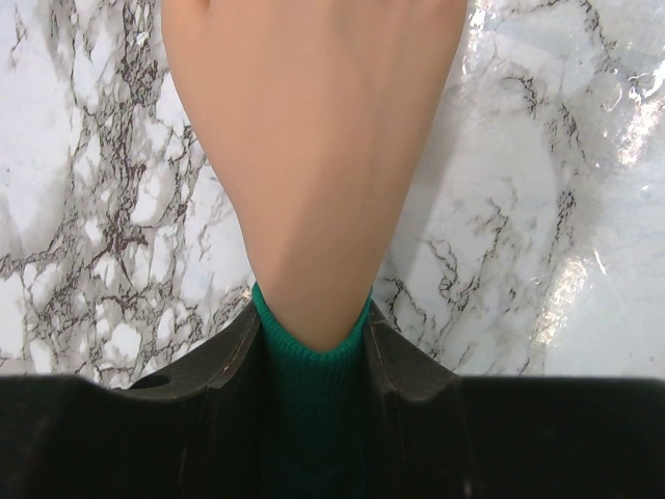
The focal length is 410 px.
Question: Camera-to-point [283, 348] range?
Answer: 111 millimetres

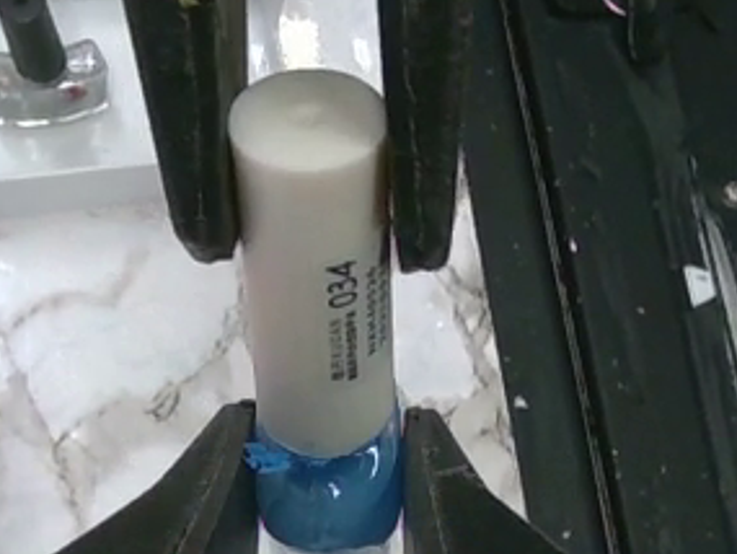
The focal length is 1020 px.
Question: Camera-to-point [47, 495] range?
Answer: 329 millimetres

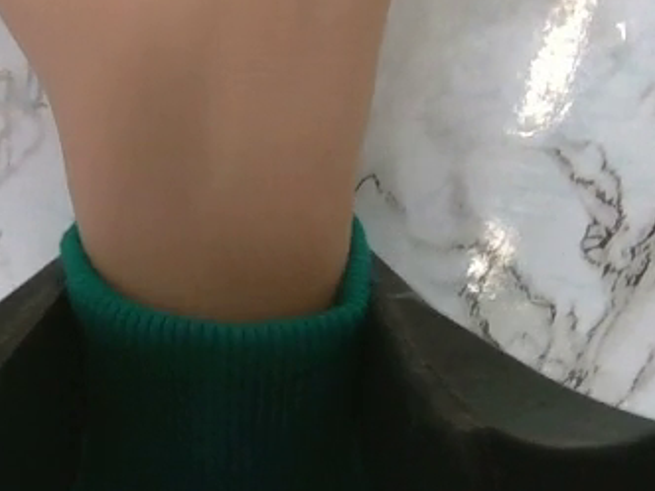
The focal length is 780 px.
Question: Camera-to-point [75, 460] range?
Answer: 121 millimetres

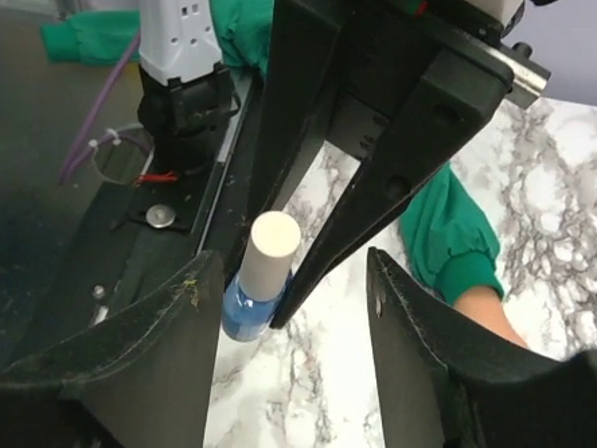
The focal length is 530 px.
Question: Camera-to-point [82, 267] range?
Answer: 526 millimetres

